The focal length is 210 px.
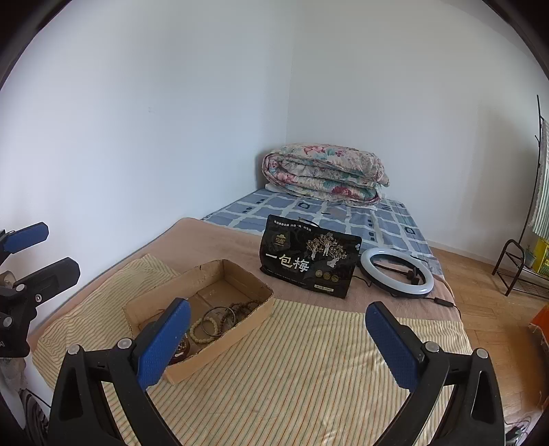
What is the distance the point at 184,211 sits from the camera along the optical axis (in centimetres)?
76.9

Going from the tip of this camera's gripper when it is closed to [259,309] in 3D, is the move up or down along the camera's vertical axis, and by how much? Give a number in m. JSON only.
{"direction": "down", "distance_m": 0.090}

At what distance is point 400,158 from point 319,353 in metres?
1.547

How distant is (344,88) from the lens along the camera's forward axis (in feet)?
4.080

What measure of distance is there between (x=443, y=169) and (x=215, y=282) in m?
1.743

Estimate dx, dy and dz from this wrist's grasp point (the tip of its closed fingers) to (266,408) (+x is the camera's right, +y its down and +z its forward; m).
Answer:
(-0.015, 0.216, 0.109)

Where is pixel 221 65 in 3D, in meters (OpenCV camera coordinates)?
(-0.234, -0.751, 0.662)

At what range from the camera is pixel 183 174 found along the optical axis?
713 mm

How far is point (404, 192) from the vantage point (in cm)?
141.6

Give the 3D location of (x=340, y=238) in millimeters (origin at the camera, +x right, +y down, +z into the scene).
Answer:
(143, 0, 455)

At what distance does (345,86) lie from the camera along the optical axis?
4.061 feet

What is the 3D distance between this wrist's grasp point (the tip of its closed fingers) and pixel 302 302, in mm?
351

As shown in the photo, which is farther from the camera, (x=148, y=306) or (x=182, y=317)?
(x=148, y=306)

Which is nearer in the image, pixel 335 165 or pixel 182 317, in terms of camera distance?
pixel 182 317

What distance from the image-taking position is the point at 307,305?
1.451 ft

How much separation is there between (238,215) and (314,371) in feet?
2.406

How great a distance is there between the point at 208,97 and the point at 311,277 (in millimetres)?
775

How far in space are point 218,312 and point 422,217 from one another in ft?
5.588

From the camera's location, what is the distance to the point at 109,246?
0.478 m

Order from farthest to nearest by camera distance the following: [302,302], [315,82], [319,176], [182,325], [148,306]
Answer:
[315,82], [319,176], [302,302], [148,306], [182,325]

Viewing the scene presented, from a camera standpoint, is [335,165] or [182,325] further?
[335,165]

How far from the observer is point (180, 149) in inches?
25.73

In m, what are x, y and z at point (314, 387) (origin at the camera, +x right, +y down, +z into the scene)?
(0.063, 0.239, 0.275)

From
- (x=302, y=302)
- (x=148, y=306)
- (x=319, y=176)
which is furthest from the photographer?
(x=319, y=176)

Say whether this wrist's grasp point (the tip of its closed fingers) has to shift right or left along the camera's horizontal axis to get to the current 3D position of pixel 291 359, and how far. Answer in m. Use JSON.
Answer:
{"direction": "right", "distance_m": 0.026}

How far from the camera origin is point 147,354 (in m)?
0.063

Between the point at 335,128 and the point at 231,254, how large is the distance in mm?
1324
